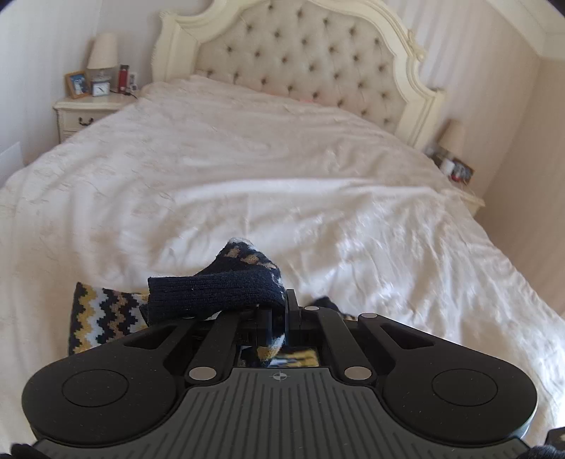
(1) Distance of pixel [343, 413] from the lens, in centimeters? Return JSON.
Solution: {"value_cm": 4.7}
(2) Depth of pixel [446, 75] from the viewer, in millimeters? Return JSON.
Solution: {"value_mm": 1207}
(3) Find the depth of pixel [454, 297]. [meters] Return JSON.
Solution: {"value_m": 0.493}
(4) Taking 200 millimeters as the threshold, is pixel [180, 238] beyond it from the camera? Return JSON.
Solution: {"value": true}
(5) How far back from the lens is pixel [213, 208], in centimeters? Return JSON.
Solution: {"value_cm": 51.5}
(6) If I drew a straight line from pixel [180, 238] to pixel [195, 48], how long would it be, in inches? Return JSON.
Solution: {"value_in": 50.9}
